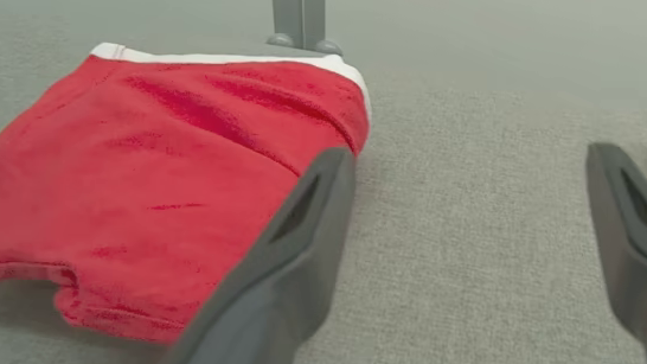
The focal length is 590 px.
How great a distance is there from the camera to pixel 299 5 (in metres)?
0.787

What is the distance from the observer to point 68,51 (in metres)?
0.462

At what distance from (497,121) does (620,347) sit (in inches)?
7.25

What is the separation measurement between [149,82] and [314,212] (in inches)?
8.73

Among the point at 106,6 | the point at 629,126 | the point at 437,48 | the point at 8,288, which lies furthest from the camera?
the point at 106,6

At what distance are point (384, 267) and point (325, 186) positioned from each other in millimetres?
188

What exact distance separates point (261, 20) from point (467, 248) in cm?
60.8

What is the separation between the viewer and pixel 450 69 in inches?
29.78

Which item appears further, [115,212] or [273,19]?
[273,19]

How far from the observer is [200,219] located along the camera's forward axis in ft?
0.774

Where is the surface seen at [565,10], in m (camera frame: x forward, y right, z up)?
(0.660, 0.293, 0.207)

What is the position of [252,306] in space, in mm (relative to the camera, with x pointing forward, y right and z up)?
(80, -8, -16)

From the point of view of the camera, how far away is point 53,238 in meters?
0.234

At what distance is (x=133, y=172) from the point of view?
25.3 centimetres

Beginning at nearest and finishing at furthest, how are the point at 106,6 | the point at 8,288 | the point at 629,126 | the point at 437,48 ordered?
1. the point at 8,288
2. the point at 629,126
3. the point at 437,48
4. the point at 106,6

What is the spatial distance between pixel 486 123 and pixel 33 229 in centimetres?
26.1

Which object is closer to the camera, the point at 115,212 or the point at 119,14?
the point at 115,212

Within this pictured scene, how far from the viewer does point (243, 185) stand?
0.832 ft

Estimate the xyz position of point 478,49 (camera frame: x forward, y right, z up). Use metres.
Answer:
(0.728, 0.199, 0.170)

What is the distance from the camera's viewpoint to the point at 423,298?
0.265 metres

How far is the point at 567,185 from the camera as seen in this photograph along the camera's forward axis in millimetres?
326

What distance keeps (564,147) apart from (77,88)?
279mm
